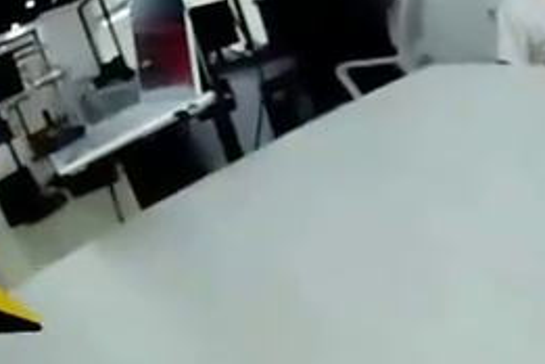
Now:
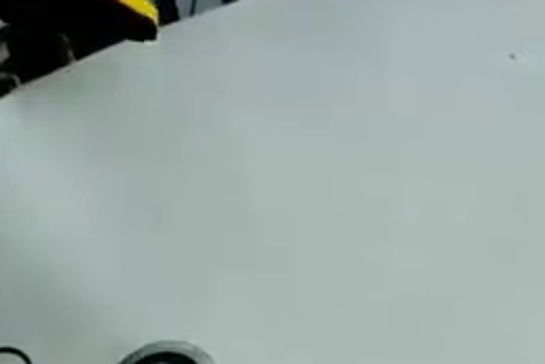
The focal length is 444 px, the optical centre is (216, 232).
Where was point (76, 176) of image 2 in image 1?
[194, 349]
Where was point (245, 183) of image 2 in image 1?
[359, 355]
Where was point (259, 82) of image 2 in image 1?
[346, 236]
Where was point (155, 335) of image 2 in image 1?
out of view
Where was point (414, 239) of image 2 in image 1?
out of view
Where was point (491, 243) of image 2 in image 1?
out of view
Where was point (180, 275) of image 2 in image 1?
out of view
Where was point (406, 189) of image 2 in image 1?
[497, 345]
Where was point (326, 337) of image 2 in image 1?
out of view
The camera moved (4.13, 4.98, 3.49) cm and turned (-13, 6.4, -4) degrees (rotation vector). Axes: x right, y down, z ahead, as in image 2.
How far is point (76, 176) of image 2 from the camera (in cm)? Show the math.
Same point in image 1: (194, 349)
Lens distortion: too large to triangulate
Depth ≈ 29.7 cm
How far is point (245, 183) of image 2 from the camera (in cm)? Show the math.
Same point in image 1: (359, 355)
Lens distortion: too large to triangulate
Depth ≈ 25.4 cm
